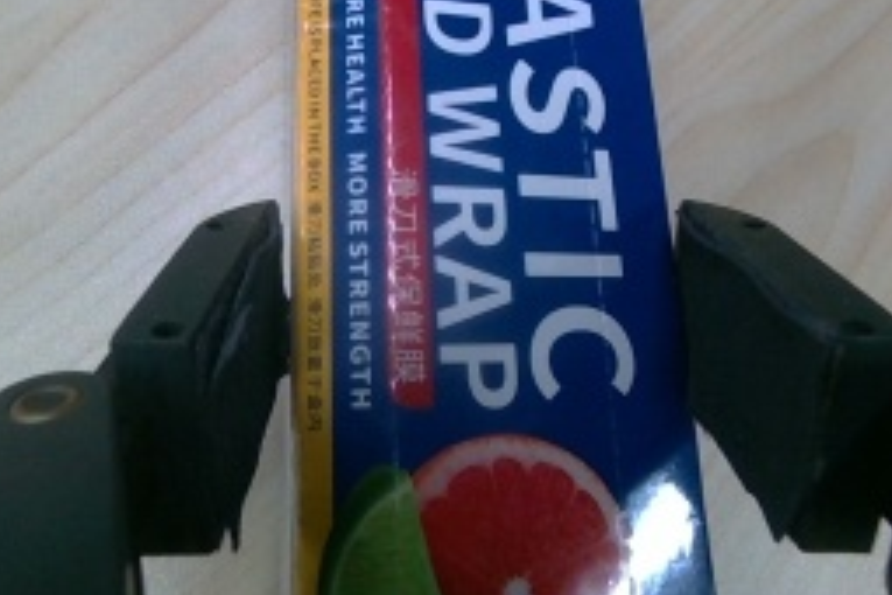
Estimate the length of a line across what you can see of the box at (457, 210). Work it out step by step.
True size ≈ 4.4 cm
Edges: (295, 210), (666, 210)
Apparent size = 666 - 295 = 371 px
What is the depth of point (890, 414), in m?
0.07
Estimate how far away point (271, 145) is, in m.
0.15
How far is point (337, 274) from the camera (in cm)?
8.1
